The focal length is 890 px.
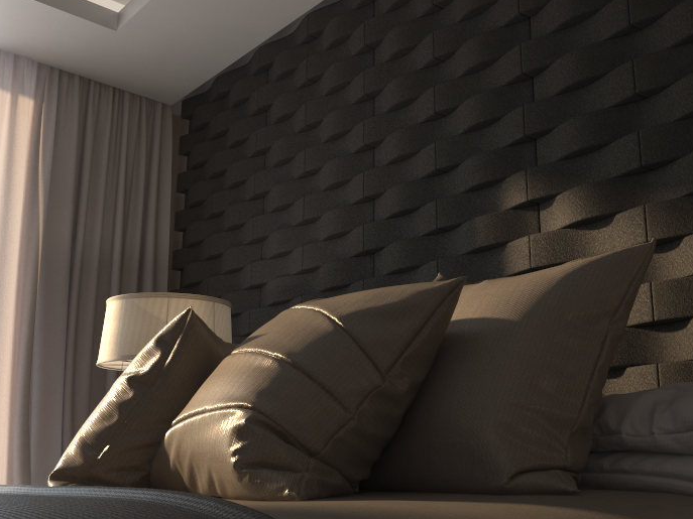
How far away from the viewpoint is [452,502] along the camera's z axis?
4.27ft

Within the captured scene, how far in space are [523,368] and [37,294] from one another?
9.71 ft

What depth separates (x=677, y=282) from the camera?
6.81ft

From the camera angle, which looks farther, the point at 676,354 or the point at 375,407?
the point at 676,354

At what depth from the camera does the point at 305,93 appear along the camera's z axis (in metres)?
3.70

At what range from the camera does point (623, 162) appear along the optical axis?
2.25 m

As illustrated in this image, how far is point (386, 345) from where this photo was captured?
1619mm

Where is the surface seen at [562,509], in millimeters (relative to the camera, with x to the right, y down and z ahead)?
(306, 355, 1253)

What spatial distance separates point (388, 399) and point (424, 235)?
1.36 meters

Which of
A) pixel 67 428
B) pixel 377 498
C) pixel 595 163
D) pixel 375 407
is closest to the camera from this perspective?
pixel 377 498

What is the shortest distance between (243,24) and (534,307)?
2587mm

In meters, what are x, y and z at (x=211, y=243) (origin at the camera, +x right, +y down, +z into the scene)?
(-0.62, -0.08, 4.16)

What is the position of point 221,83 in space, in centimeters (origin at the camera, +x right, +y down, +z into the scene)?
(-60, -85, 431)

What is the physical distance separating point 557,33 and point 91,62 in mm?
2517

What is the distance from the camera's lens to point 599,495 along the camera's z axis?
1445 mm

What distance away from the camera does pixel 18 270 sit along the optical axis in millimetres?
4119

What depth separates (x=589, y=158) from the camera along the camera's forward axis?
239 centimetres

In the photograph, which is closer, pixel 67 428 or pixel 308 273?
pixel 308 273

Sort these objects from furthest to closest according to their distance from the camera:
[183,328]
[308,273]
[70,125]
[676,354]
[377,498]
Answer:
[70,125], [308,273], [676,354], [183,328], [377,498]

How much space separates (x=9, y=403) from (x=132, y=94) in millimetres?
1636

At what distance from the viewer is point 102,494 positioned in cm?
124

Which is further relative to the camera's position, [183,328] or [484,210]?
[484,210]

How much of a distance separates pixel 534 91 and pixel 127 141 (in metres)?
2.56
